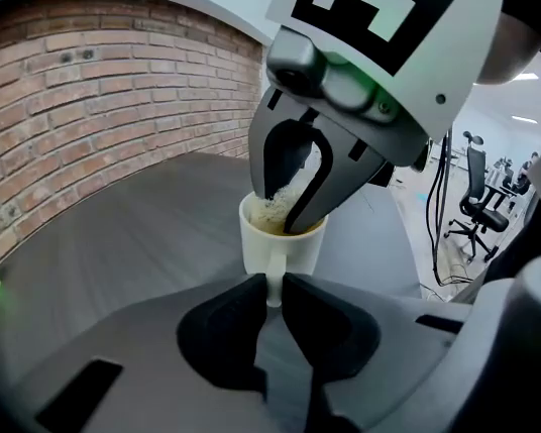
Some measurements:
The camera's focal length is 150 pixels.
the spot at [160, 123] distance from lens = 20.0 inches
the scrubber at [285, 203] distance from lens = 5.8 inches
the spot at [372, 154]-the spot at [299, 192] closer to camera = the spot at [372, 154]
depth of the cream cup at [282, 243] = 4.3 inches
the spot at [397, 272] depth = 7.2 inches
